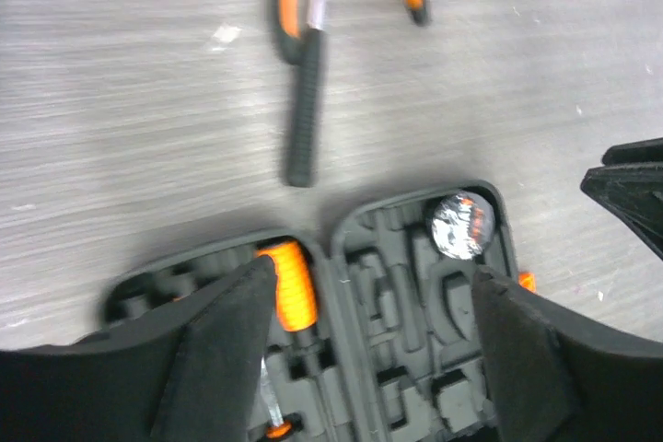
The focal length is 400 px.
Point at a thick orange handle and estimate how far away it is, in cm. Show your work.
Pixel: (296, 303)
Edges: (278, 244), (304, 329)
Size in pixels = √((304 - 278)² + (329 - 244)²) = 89 px
Actual size ≈ 6.3 cm
Depth = focal length × actual size / size in pixels = 400 × 6.3 / 89 = 28.3 cm
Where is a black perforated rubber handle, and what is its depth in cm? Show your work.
Pixel: (302, 137)
Edges: (298, 186), (309, 28)
Size in pixels = √((309 - 298)² + (186 - 28)²) = 158 px
Actual size ≈ 10.8 cm
Depth = focal length × actual size / size in pixels = 400 × 10.8 / 158 = 27.3 cm
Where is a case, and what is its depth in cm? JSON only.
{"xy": [397, 390], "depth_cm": 32.5}
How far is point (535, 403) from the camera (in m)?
0.088
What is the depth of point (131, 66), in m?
0.247
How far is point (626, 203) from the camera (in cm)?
20.4
